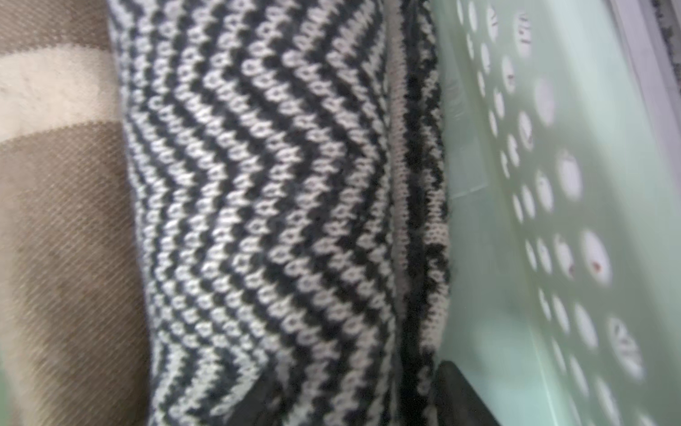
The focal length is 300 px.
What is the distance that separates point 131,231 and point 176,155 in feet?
0.215

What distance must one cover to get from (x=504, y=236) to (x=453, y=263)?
0.023m

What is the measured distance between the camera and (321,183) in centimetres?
8.2

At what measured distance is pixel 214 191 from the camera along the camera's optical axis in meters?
0.084

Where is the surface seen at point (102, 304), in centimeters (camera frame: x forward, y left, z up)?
(12.2, 8.9, -3.2)

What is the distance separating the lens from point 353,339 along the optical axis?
8.1 cm

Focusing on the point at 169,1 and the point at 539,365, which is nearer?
the point at 169,1

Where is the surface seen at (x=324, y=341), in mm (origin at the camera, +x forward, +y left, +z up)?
(80, 4, -31)

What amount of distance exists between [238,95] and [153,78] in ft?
0.091

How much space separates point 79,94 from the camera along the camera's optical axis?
137 millimetres

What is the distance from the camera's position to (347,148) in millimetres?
84

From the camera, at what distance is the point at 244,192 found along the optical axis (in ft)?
0.269

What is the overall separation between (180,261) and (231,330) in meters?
0.023

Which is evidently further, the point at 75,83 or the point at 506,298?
the point at 75,83

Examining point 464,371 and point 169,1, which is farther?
point 464,371

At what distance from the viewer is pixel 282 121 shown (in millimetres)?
81

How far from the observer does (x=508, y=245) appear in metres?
0.117
